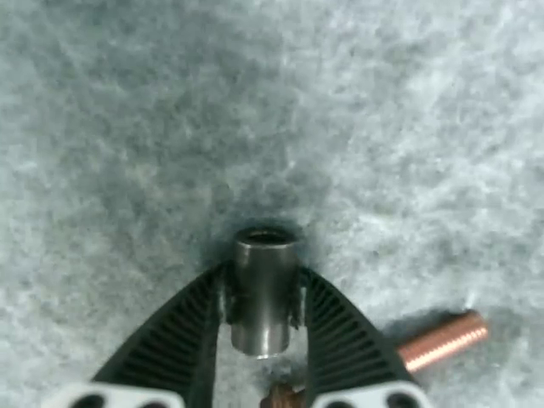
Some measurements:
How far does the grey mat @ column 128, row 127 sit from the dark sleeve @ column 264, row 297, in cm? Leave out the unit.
6.3

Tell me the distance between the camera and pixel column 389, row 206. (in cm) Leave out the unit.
11.2

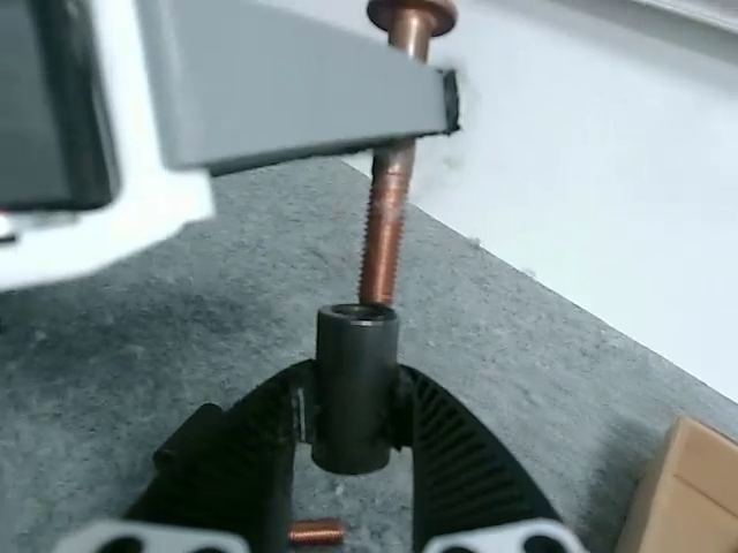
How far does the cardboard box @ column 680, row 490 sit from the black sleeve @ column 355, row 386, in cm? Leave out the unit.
29.2

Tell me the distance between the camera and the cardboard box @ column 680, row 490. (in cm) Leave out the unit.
31.6

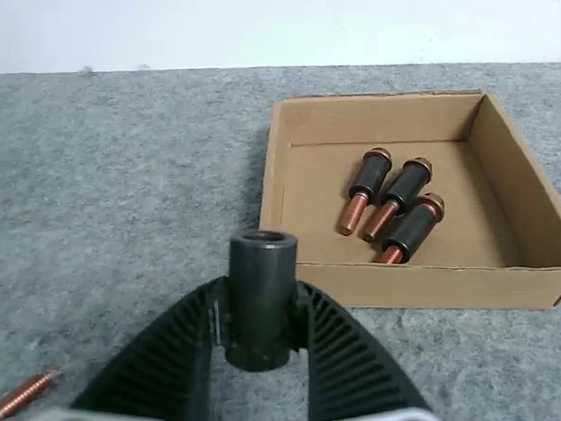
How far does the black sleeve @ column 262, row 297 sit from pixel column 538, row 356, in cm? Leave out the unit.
16.7

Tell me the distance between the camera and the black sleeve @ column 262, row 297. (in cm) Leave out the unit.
11.2

